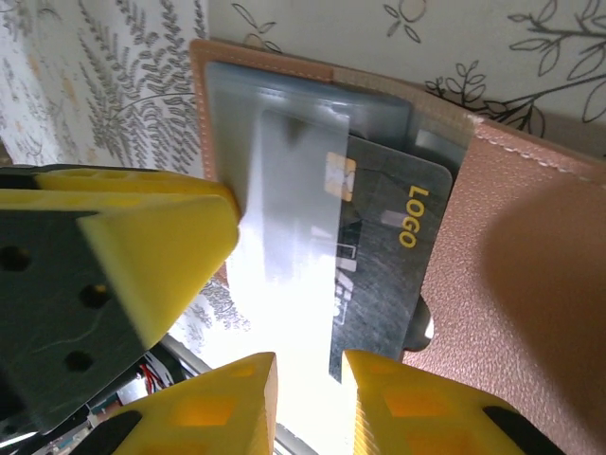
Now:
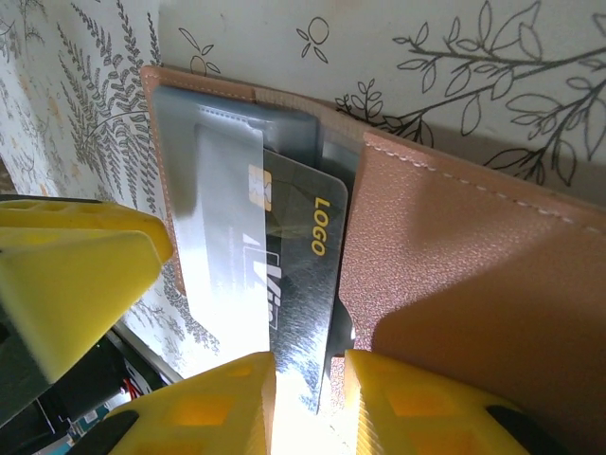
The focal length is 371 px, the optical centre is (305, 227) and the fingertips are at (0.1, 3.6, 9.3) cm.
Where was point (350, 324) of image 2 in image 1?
[428, 321]
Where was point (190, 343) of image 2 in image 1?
[218, 330]
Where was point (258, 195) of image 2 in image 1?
[336, 185]
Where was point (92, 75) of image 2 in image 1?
[119, 55]
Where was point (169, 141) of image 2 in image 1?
[224, 123]
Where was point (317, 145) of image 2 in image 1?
[408, 133]
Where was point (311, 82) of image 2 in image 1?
[396, 64]
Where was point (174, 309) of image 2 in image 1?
[202, 297]
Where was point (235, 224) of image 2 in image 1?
[303, 215]
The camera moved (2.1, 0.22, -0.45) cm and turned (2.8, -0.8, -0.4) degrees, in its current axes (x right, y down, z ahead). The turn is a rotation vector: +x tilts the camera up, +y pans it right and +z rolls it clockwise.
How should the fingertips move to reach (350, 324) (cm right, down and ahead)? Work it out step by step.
In image 1: (428, 321)
Lens distortion: small
Corrected for the turn = (428, 321) rotated by (-2.8, 0.8, 0.4) degrees = (435, 342)
Disparity in x = 435 − 350 = 85 px
Pixels from centre = 435 − 305 = 130 px
Depth = (focal length × move right − pixels from centre × move ahead) ÷ disparity = (371 × 2.1 − 130 × (-0.45)) ÷ 85 = (779.1 − (-58.5)) ÷ 85 = 837.6 ÷ 85 = 9.9 cm
Right of the camera = (x − centre x) × depth ÷ focal length = (350 − 305) × 9.9 ÷ 371 = 1.2 cm
Down from the camera = (y − centre y) × depth ÷ focal length = (324 − 227) × 9.9 ÷ 371 = 2.6 cm
Offset = (right, down, depth) − fingertips = (1.2, 2.6, 9.9) − (0.1, 3.6, 9.3) = (1.1, -1.0, 0.6) cm
Between the fingers? maybe
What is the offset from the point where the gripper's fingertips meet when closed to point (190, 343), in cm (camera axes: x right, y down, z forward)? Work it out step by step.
In image 1: (218, 330)
Lens distortion: small
Corrected for the turn = (218, 330) rotated by (-2.8, 0.8, 0.4) degrees = (221, 349)
Disparity in x = 221 − 190 = 31 px
Pixels from centre = 221 − 305 = -84 px
Depth = (focal length × move right − pixels from centre × move ahead) ÷ disparity = (371 × 2.1 − (-84) × (-0.45)) ÷ 31 = (779.1 − 37.8) ÷ 31 = 741.3 ÷ 31 = 23.9 cm
Right of the camera = (x − centre x) × depth ÷ focal length = (190 − 305) × 23.9 ÷ 371 = -7.4 cm
Down from the camera = (y − centre y) × depth ÷ focal length = (343 − 227) × 23.9 ÷ 371 = 7.5 cm
Offset = (right, down, depth) − fingertips = (-7.4, 7.5, 23.9) − (0.1, 3.6, 9.3) = (-7.5, 3.9, 14.6) cm
Between the fingers? no
